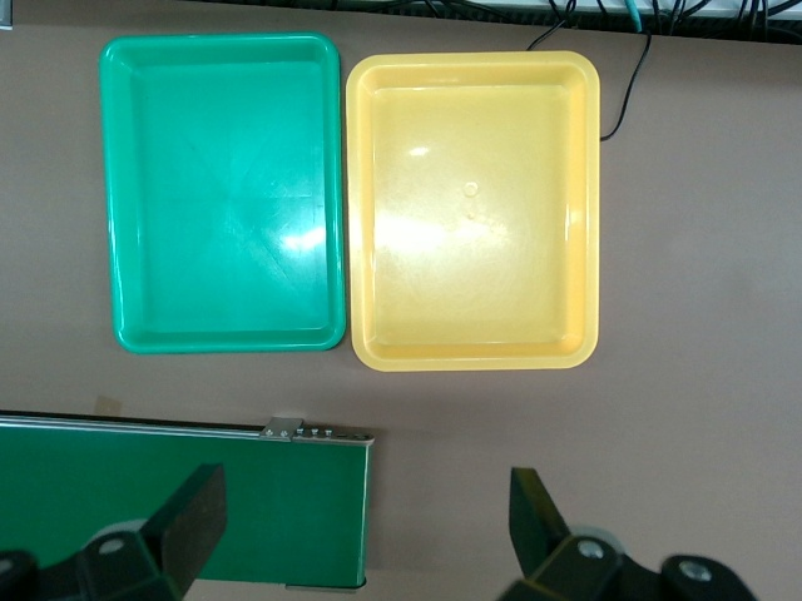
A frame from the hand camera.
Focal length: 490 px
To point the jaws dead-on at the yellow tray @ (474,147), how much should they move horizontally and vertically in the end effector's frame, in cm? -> right by 9.2, up by 18.7
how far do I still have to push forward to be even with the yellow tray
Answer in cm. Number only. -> 39.3
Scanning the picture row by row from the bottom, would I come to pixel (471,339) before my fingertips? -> no
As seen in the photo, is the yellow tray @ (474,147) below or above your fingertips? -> above
